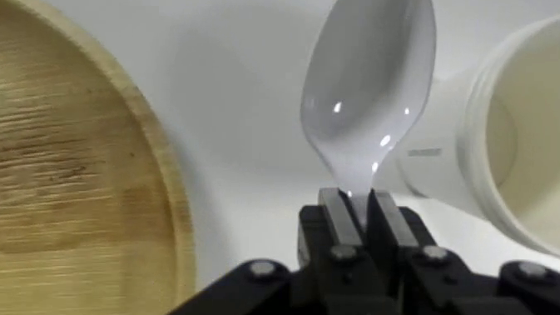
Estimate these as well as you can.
Operator: In this image, is the spot at <79, 122> over 100 mm away from the camera? True or false?
Robot: true
Operator: In this image, is the spot at <230, 292> over 200 mm away from the camera? True or false?
Robot: false
Operator: In this image, is the spot at <82, 120> over 100 mm away from the camera? True or false?
Robot: true
Operator: In this image, is the spot at <249, 268> over 80 mm away from the camera? True or false?
Robot: true
Operator: In this image, is the spot at <116, 148> over 200 mm away from the camera? True or false?
Robot: true
Operator: In this image, is the spot at <13, 102> over 400 mm away from the camera? True or false?
Robot: false
